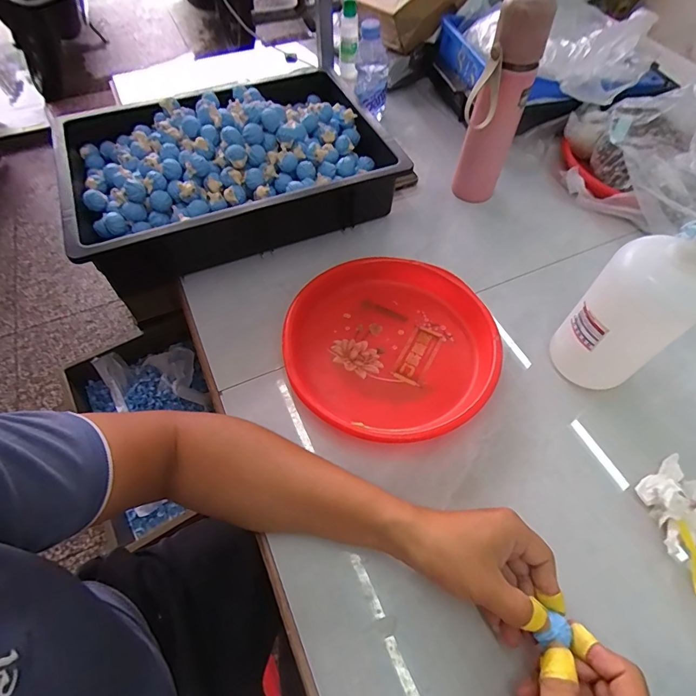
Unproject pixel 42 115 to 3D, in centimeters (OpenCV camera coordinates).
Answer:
(-129.7, -98.9, 174.4)

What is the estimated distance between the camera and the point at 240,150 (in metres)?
0.54

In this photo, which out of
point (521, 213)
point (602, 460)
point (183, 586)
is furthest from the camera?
point (521, 213)

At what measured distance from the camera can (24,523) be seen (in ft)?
0.88

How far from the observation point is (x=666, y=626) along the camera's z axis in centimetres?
36.6

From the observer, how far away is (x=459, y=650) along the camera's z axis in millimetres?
353

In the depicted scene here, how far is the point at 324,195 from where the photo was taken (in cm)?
53.8

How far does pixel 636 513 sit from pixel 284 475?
1.163 ft

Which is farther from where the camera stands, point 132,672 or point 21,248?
point 21,248

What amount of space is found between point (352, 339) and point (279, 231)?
18.5cm

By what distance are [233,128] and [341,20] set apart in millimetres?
438

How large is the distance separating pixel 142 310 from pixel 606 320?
1.14m

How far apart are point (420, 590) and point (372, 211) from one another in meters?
0.49

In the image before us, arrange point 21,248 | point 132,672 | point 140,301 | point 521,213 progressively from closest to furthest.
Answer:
1. point 132,672
2. point 521,213
3. point 140,301
4. point 21,248

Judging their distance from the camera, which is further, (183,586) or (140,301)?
(140,301)

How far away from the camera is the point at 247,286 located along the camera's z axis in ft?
1.87

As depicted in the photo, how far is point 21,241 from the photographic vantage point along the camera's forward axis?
154.4 centimetres

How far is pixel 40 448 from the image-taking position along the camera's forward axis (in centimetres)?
28.6

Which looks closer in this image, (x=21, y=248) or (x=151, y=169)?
(x=151, y=169)

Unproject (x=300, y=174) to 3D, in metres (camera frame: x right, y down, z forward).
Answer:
(-0.066, -0.241, 0.568)

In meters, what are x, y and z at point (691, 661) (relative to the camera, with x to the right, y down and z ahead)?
(0.297, 0.270, 0.354)

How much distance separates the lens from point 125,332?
1.37m

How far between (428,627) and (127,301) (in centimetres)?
106.0
